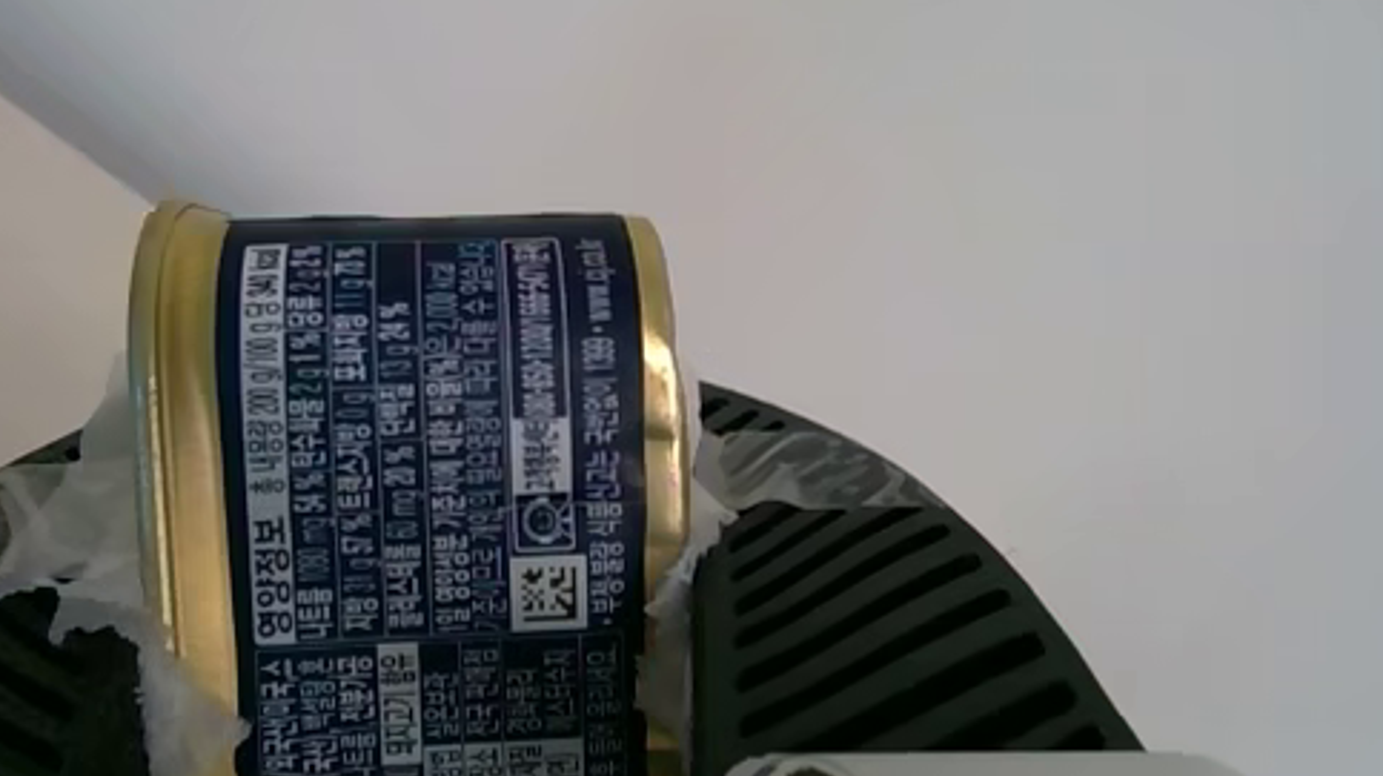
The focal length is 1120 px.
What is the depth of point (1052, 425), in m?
0.741
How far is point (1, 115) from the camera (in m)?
0.464
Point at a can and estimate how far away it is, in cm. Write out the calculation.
Location: (410, 422)
Opposite edges: (173, 642), (645, 642)
Size in the image = 645 - 173 = 472 px
Physical size ≈ 4.1 cm
Depth = focal length * physical size / size in the image = 1120 * 4.1 / 472 = 9.7 cm
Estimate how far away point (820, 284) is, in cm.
64.5
